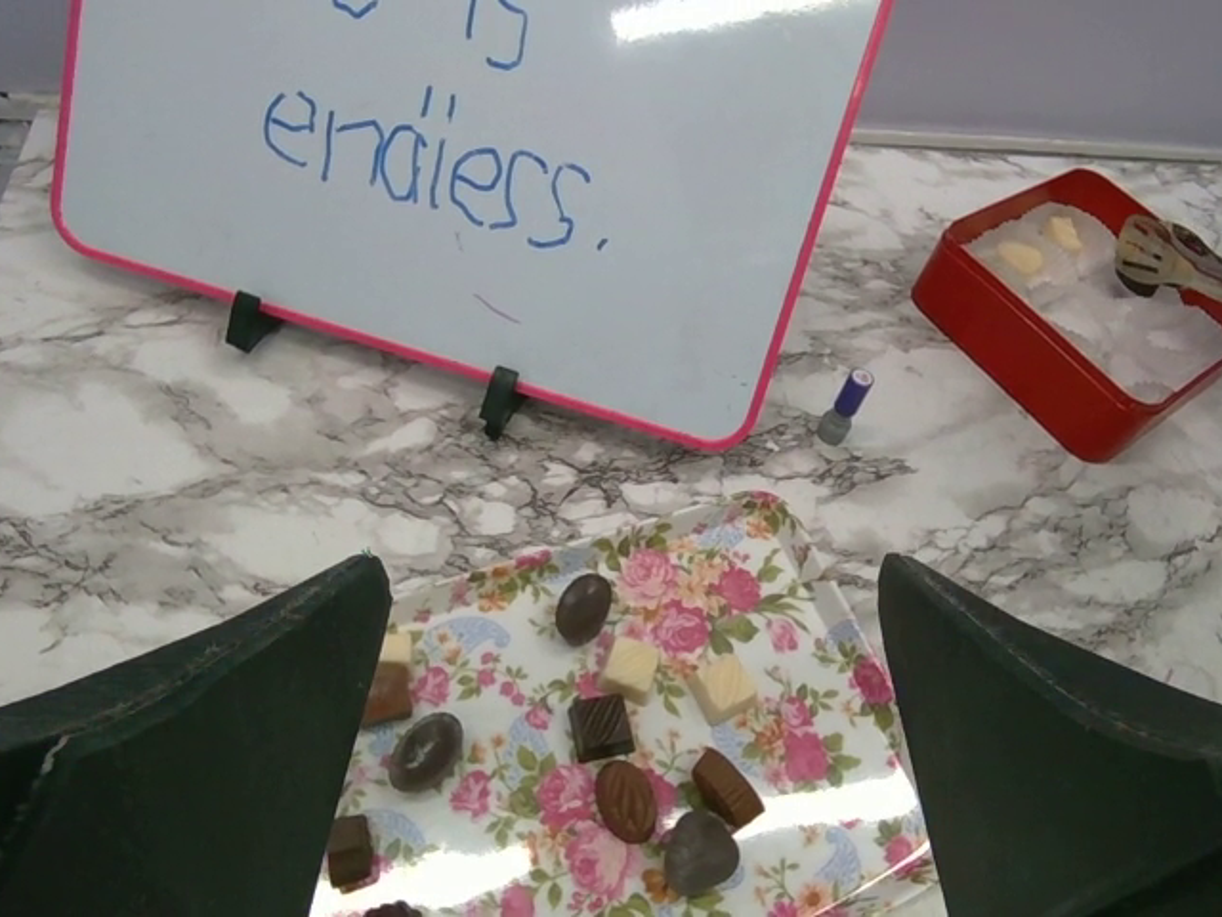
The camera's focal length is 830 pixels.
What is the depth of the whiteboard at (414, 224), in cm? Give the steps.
Physical size ≈ 42.9 cm
Opposite edges: (56, 224), (816, 224)
Size in pixels = 816 − 56 = 760 px
Distance from the camera = focal length × physical size / size in pixels = 830 × 42.9 / 760 = 46.9 cm
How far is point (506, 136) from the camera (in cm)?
43.4
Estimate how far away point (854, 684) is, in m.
0.423
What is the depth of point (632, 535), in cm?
44.2
